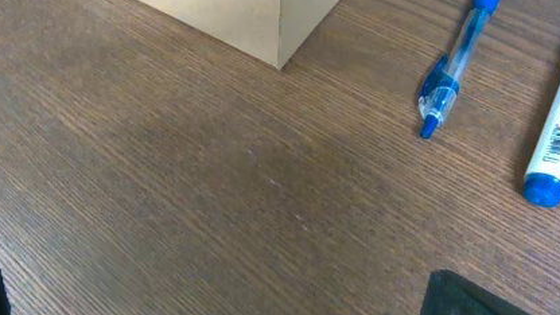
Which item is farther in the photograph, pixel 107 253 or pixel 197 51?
pixel 197 51

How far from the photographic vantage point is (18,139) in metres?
0.21

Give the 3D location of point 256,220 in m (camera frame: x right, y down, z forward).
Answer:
(-0.011, 0.028, 0.199)

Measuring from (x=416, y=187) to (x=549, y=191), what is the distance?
5.0 centimetres

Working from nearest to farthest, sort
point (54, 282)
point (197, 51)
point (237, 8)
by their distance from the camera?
point (54, 282) < point (237, 8) < point (197, 51)

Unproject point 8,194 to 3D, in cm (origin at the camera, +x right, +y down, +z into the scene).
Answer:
(-13.4, 1.9, 20.0)

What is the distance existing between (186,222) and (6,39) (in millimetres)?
172

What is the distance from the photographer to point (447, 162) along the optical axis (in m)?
0.21

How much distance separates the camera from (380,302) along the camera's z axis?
185mm

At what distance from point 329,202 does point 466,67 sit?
10.8cm

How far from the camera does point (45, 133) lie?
0.22 m

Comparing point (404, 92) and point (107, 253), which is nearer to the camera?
point (107, 253)

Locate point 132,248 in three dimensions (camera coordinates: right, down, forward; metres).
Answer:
(-0.066, 0.041, 0.191)

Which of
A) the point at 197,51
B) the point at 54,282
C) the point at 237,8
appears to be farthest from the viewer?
the point at 197,51

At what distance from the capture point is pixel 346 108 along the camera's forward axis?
0.23 metres

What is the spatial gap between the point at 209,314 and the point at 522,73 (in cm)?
19.6

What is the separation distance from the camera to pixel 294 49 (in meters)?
0.24

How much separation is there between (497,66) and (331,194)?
116 mm

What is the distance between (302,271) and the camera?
18.9cm

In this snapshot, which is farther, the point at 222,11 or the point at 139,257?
the point at 222,11

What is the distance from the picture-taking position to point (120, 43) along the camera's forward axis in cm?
24.7

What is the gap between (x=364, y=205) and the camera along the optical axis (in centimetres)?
20.4
